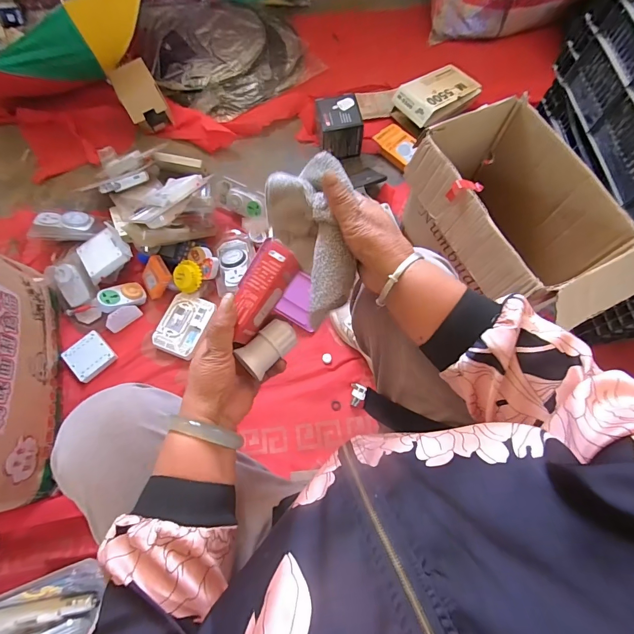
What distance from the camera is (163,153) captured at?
1.01 m

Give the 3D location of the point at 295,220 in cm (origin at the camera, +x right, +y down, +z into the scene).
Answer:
(-2.4, -10.4, 39.7)

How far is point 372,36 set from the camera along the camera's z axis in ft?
4.09

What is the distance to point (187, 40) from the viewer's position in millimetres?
1189

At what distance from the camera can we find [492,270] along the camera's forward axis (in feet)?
2.13

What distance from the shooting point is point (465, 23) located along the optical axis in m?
1.26

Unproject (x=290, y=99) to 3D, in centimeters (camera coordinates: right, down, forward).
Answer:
(-8.3, -68.8, 116.3)

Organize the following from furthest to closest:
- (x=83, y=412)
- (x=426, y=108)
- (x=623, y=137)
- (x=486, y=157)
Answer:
(x=426, y=108) > (x=486, y=157) > (x=623, y=137) > (x=83, y=412)

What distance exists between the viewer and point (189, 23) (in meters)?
1.24

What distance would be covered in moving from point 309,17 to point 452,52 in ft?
1.66

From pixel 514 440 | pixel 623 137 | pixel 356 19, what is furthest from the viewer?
pixel 356 19

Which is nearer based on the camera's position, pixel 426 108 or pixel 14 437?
pixel 14 437

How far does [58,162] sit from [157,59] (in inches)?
17.65

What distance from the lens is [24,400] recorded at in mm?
688

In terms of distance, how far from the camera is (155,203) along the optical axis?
83.1 cm

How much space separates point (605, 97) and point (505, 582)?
964mm

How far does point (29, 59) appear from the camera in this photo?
88.3cm

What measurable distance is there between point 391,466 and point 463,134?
82.2 cm

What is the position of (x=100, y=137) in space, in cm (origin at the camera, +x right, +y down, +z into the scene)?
(-63.5, -52.9, 108.4)

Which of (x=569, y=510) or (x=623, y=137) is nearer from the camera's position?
(x=569, y=510)

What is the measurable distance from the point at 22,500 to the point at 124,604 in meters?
0.59

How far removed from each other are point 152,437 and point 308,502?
168 mm

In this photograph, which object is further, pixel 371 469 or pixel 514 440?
pixel 371 469
